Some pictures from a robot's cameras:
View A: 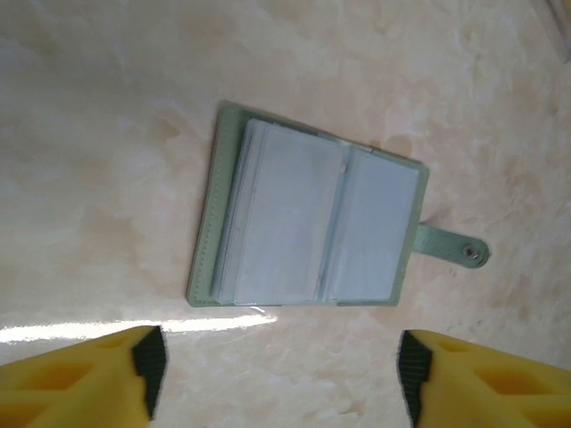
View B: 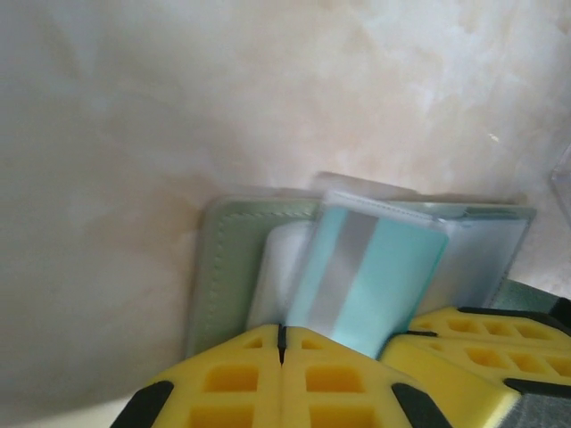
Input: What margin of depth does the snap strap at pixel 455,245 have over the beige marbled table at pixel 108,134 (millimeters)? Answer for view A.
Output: 103 mm
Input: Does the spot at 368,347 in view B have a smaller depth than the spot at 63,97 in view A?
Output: yes
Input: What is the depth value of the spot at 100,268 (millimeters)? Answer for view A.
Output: 159 mm
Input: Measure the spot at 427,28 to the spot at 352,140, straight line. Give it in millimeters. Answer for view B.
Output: 34 mm
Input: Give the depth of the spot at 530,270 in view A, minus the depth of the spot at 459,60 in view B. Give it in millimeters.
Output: 269 mm
